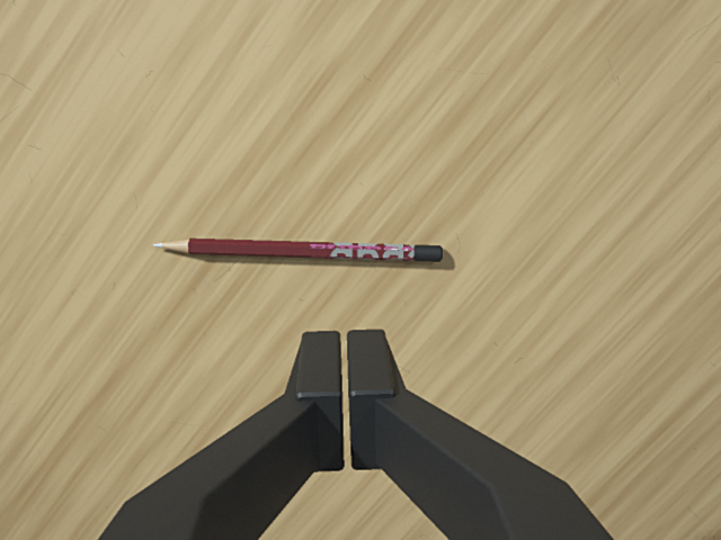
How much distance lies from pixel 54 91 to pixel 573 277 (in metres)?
0.248

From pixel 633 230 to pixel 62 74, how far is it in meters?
0.264

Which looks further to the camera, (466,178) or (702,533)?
(702,533)

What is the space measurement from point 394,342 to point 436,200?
71 mm

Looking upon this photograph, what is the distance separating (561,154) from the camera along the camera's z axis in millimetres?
268

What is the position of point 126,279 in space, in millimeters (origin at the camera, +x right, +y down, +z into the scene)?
(-110, 5, 284)

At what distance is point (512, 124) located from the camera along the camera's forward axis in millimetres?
265

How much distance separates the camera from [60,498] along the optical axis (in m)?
0.312

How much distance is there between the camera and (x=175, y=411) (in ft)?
0.983

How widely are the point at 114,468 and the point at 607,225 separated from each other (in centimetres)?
27.0

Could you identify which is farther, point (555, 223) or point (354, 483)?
point (354, 483)

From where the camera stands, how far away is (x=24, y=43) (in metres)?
0.259

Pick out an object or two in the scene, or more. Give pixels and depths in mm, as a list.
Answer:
- pencil [306,250]: 272 mm

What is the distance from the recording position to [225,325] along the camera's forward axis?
11.36 inches

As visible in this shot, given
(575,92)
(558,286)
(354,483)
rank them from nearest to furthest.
(575,92) < (558,286) < (354,483)

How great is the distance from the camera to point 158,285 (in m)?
0.284

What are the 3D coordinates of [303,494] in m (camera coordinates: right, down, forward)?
(-0.029, 0.116, 0.310)

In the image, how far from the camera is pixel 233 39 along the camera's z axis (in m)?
0.258
